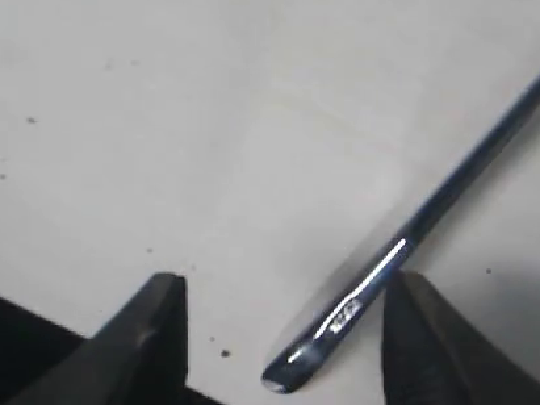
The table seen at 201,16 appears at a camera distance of 0.126 m.
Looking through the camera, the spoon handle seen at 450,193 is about 0.131 m away.
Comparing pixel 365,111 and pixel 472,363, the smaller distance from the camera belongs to pixel 472,363.
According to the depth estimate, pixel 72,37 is 0.136 m from the camera.
